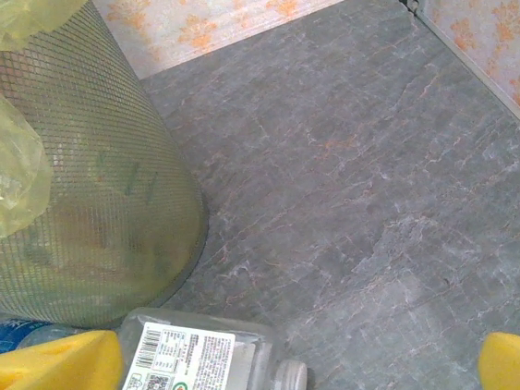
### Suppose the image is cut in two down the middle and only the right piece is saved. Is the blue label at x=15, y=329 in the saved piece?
no

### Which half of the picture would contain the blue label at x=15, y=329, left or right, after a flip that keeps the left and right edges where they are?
left

